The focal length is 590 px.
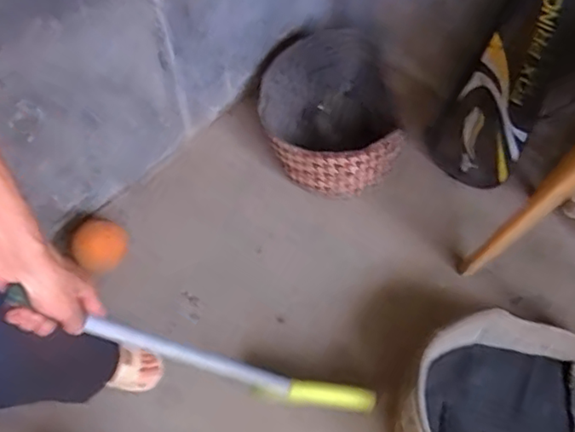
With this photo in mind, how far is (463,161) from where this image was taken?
4.891 ft

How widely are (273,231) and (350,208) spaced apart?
0.201 metres

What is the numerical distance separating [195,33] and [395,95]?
0.557 meters

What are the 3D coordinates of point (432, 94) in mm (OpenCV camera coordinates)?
(376, -316, 1514)

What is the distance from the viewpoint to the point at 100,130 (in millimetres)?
1291

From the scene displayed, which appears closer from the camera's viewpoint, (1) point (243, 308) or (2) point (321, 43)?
(1) point (243, 308)

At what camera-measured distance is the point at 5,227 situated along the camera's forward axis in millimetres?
487

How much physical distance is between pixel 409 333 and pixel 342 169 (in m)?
0.422

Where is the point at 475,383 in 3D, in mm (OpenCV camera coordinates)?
(397, 354, 1220)

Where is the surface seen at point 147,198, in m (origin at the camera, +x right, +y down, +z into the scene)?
(-0.350, -0.045, 1.492)

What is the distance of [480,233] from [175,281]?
74.4 cm

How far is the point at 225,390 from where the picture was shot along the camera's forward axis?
1.283 m

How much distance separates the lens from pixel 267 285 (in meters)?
1.372

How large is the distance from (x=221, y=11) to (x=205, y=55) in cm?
11.4

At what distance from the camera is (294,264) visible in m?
1.393

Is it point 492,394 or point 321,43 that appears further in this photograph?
point 321,43

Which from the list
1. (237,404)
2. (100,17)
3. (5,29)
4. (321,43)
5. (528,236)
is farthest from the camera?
(321,43)

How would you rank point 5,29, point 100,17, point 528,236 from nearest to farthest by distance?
1. point 5,29
2. point 100,17
3. point 528,236

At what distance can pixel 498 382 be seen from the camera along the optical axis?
1225mm

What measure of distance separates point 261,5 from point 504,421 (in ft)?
3.723

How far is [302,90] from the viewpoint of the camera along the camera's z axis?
5.323 ft

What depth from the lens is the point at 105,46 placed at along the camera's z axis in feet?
3.914

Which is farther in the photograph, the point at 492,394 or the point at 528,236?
the point at 528,236
